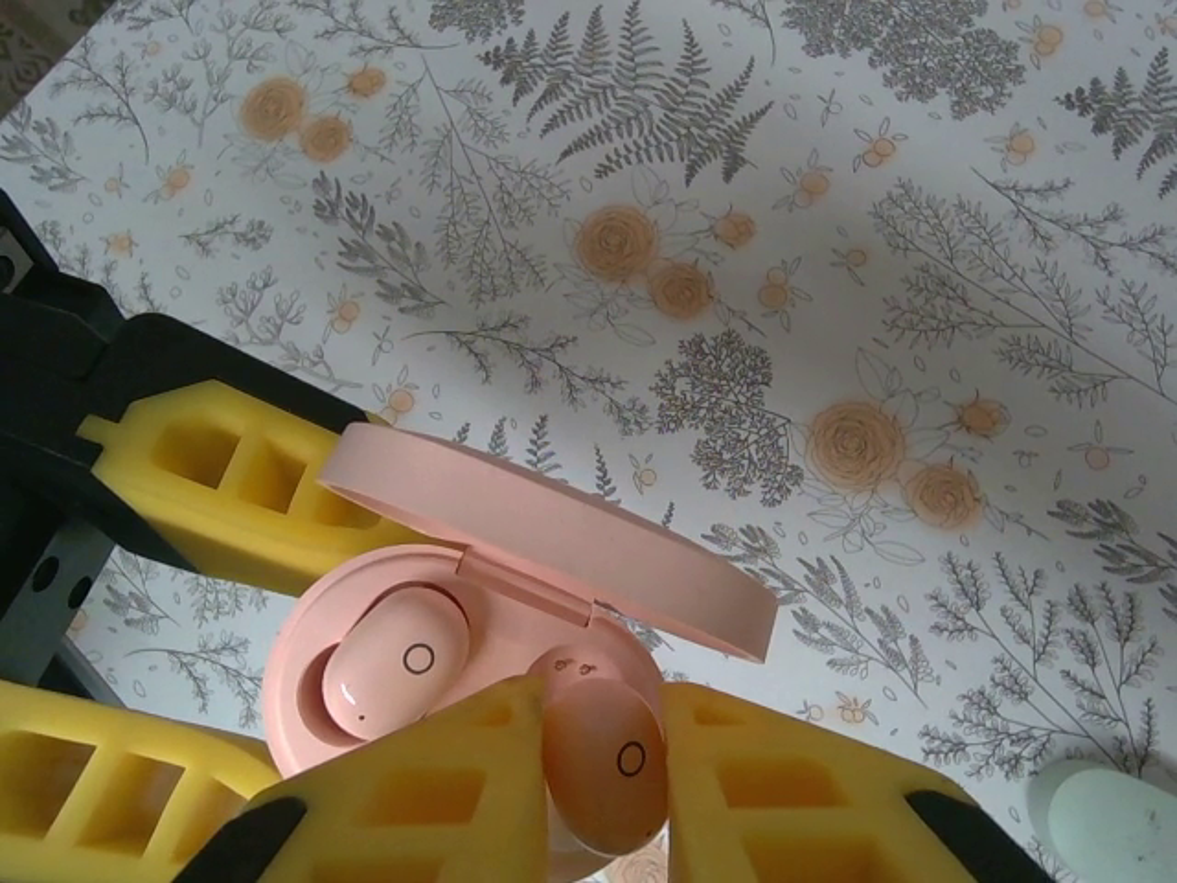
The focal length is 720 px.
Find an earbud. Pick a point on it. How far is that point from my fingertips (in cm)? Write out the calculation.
Where the fingertips would meet: pixel (602, 714), depth: about 9.3 cm
Earbud: pixel (407, 652), depth: about 9.3 cm
Ahead = object depth - fingertip depth = 9.3 - 9.3 = 0.0 cm
Right of the fingertips: about -2.5 cm
Down from the fingertips: about -0.8 cm
Distance = sqrt(ahead^2 + right^2 + down^2) = sqrt(0.0^2 + (-2.5)^2 + (-0.8)^2) = 2.6 cm
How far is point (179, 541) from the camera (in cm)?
11.8
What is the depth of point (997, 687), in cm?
28.5
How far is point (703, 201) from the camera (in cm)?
34.9
